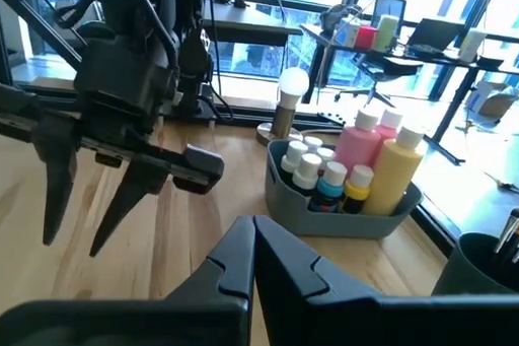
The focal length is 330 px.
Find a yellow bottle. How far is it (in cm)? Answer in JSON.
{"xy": [398, 158], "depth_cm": 40.9}
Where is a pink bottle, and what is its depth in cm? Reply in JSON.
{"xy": [358, 140], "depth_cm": 43.3}
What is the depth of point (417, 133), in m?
0.400
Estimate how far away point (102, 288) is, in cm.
34.2
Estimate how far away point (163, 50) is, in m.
0.274
